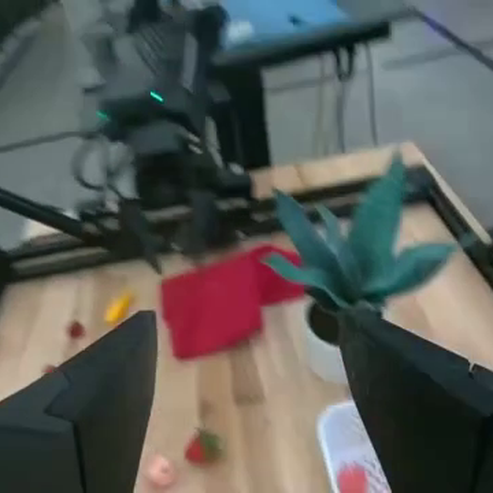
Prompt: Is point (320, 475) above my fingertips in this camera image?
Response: no

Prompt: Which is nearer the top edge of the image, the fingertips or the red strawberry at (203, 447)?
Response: the fingertips

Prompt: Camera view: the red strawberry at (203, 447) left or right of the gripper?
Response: left

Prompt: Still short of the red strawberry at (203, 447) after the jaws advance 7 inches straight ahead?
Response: yes

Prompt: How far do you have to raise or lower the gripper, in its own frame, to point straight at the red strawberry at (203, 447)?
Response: down: 12.7 inches

